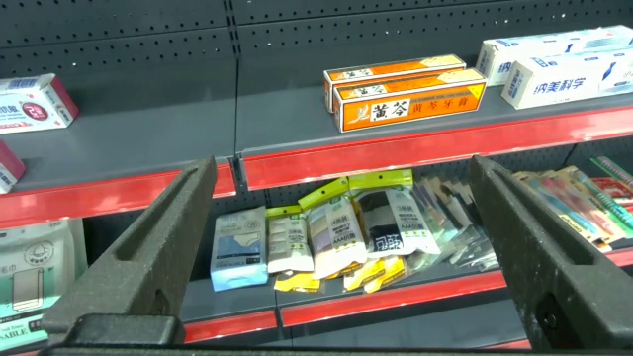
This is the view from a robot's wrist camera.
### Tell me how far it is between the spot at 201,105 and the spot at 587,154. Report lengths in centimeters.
About 102.8 cm

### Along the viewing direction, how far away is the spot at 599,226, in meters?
About 0.734 m

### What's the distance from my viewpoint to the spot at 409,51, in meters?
About 0.593 m

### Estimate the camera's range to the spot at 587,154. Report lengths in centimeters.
About 91.1 cm

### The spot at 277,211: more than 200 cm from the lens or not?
No

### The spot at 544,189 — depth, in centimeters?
About 80.5 cm

